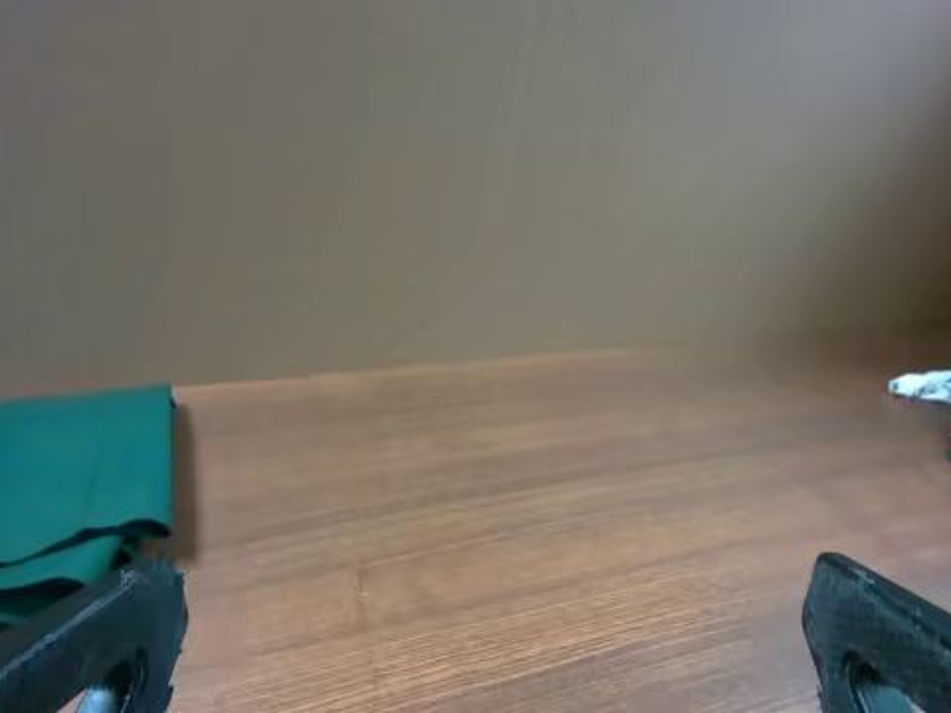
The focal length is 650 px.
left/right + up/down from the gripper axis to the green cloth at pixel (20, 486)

left 306 mm, down 179 mm

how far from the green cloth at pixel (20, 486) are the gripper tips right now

roughly 437 mm

